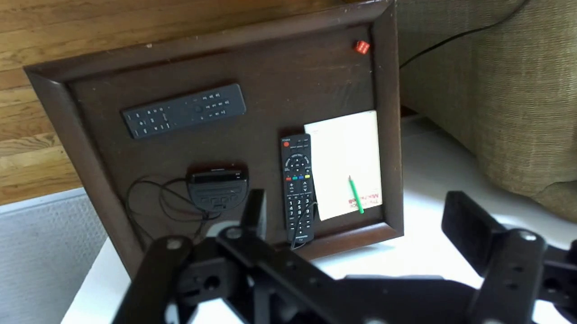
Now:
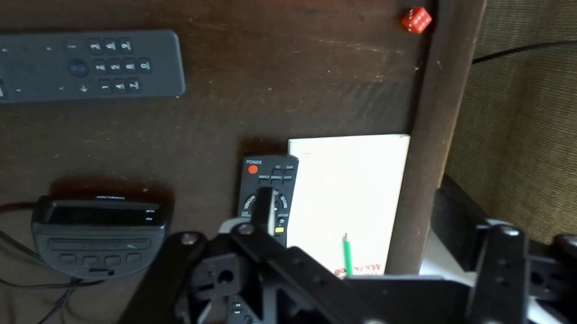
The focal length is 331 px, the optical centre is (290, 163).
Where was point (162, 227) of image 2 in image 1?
[245, 180]
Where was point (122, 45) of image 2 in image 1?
[216, 95]
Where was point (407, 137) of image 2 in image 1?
[374, 111]
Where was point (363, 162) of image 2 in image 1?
[350, 130]
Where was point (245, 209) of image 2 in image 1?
[286, 166]
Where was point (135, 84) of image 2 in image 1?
[223, 111]
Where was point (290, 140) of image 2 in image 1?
[305, 125]
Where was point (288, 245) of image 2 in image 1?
[315, 186]
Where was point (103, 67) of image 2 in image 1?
[208, 106]
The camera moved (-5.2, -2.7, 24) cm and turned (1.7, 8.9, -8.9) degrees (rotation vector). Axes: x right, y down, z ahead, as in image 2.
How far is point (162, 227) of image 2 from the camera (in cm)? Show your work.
Match in image 1: (245, 180)
Lens distortion: small
Corrected for the turn = (245, 180) rotated by (-1.7, -8.9, 8.9) degrees = (188, 179)
Parallax in y = 179 - 227 = -48 px
Pixels from centre = 179 - 163 = 16 px
Depth = (focal length * move down - pixels from centre * move ahead) / parallax = (331 * (-2.7) - 16 * 24) / (-48) = (-893.7 - 384) / (-48) = -1277.7 / (-48) = 26.6 cm
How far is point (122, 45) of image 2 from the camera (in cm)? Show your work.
Match in image 1: (216, 95)
Lens distortion: small
Corrected for the turn = (216, 95) rotated by (-1.7, -8.9, 8.9) degrees = (172, 87)
Parallax in x = 172 - 122 = 50 px
Pixels from centre = 172 - 290 = -118 px
Depth = (focal length * move right - pixels from centre * move ahead) / parallax = (331 * (-5.2) - (-118) * 24) / 50 = (-1721.2 - (-2832)) / 50 = 1110.8 / 50 = 22.2 cm
